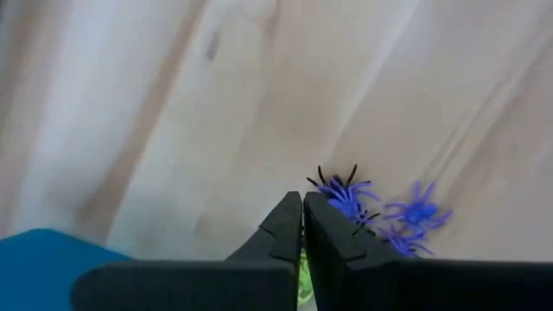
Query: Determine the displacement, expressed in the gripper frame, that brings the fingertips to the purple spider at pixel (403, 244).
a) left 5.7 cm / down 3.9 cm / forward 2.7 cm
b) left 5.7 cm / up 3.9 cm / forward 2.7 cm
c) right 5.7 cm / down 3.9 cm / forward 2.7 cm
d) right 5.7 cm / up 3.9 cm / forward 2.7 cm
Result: c
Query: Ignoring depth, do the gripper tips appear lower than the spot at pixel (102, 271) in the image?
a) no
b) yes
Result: a
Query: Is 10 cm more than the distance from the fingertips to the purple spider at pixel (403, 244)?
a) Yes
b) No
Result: a
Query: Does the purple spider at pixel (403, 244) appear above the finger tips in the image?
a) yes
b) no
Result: b
